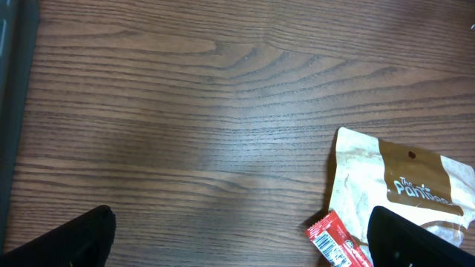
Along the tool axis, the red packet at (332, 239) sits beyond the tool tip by 0.08 m.
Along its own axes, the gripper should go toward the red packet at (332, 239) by 0.08 m right and 0.10 m down.
